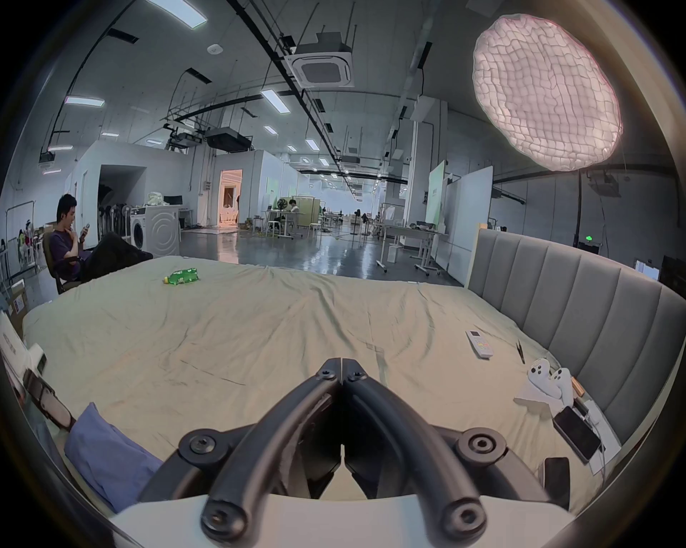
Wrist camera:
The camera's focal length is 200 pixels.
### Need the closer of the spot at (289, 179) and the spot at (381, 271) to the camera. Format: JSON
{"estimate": "spot at (381, 271)"}

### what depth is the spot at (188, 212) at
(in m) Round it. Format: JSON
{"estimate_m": 5.8}

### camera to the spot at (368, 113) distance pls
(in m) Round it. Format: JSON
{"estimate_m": 5.6}

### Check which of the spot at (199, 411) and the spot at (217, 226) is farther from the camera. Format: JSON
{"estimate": "spot at (217, 226)"}

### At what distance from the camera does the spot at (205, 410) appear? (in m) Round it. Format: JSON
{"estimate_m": 0.2}

